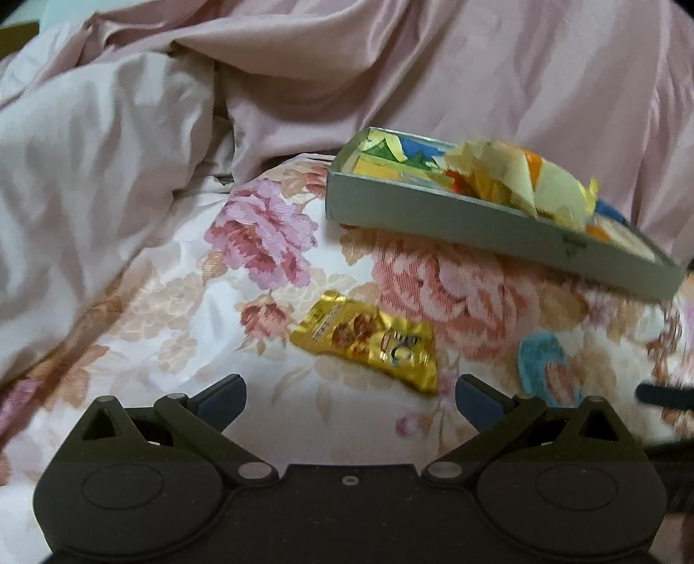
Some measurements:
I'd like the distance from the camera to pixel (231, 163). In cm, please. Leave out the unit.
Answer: 34.6
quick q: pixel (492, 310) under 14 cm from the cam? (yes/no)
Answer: no
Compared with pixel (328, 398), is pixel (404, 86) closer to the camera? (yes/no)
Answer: no
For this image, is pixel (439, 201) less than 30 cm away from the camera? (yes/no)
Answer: yes
